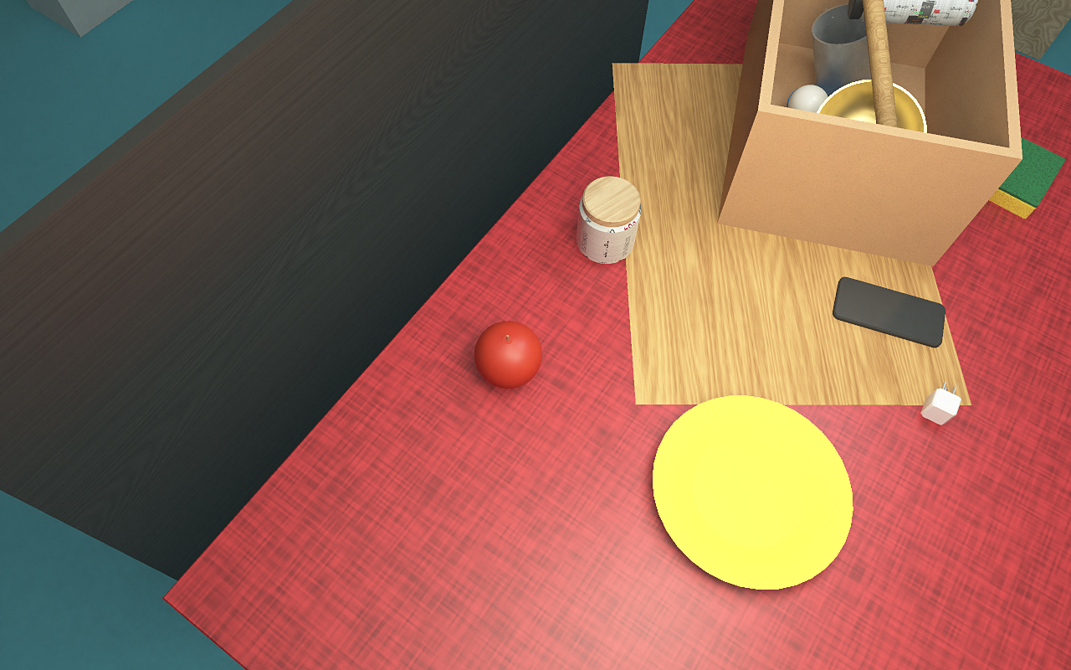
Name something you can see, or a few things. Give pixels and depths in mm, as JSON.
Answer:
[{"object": "mug", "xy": [839, 58], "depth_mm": 1116}, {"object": "plug", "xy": [941, 405], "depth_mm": 938}]

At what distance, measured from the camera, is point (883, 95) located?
1.02 metres

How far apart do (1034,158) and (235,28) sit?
7.841 feet

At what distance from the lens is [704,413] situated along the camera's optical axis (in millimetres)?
952

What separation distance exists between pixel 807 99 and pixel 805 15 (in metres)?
0.20

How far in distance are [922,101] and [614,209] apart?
1.936 feet

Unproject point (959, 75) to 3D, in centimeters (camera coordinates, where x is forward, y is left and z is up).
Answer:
(110.0, -59.7, 36.5)

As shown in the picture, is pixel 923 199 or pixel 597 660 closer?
pixel 597 660

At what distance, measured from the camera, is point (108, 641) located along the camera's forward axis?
169.1 centimetres

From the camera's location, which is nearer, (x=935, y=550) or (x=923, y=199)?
(x=935, y=550)

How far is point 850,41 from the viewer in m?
1.19

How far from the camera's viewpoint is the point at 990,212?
3.694ft

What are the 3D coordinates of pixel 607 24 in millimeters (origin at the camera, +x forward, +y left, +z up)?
(1534, -141, 609)

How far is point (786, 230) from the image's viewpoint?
1088 millimetres

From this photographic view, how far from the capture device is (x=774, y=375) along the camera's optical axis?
3.271 ft

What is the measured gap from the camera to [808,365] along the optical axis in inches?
39.54

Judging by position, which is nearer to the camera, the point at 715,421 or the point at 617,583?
the point at 617,583

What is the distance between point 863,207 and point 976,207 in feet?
0.42
